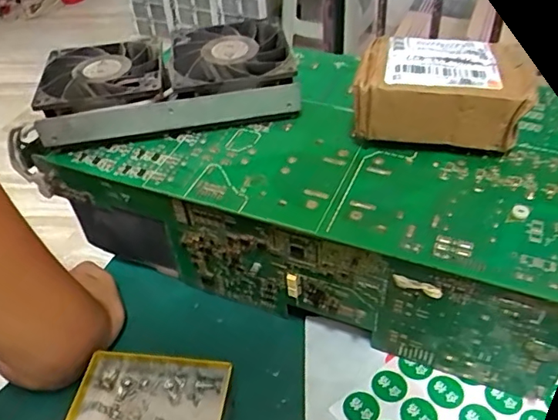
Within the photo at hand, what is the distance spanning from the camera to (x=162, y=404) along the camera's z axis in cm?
37.4

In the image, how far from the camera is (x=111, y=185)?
38.5 centimetres

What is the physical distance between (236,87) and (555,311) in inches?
9.95

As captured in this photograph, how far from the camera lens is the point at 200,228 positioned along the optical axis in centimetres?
37.7

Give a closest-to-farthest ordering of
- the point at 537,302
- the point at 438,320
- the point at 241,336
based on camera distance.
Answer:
1. the point at 537,302
2. the point at 438,320
3. the point at 241,336

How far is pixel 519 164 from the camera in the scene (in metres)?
0.36

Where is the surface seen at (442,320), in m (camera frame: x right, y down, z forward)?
(0.105, 0.070, 0.336)

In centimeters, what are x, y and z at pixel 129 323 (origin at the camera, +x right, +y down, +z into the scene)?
(-12.6, 9.6, 44.1)

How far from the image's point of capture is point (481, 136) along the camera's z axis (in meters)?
0.35

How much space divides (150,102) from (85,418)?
0.746 ft

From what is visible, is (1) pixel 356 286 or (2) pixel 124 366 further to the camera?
(2) pixel 124 366

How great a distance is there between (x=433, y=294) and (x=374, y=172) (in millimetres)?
92

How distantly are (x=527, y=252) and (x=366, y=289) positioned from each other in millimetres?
100

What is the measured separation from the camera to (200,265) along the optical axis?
0.41 metres

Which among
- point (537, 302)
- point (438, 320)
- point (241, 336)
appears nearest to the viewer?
point (537, 302)

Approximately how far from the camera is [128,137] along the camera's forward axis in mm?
395

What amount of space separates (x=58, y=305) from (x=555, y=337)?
29.9cm

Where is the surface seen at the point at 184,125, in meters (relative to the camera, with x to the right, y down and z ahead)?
(-0.072, -0.064, 0.400)

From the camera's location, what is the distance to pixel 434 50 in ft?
1.23

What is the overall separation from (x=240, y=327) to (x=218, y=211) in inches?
4.38

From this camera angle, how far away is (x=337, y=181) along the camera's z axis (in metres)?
0.36

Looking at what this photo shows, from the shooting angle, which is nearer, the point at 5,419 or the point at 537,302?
the point at 537,302

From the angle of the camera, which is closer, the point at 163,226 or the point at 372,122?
the point at 372,122
